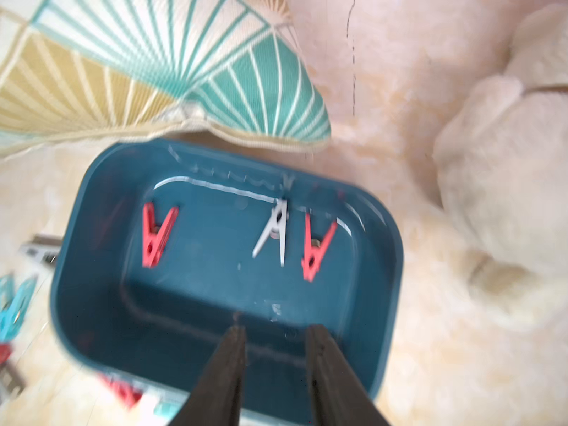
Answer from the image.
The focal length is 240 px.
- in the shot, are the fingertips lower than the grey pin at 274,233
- yes
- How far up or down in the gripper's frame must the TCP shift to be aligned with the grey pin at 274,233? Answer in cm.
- 3.4 cm down
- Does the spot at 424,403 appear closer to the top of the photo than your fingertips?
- no
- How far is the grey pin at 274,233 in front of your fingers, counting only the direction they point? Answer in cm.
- 13.5 cm
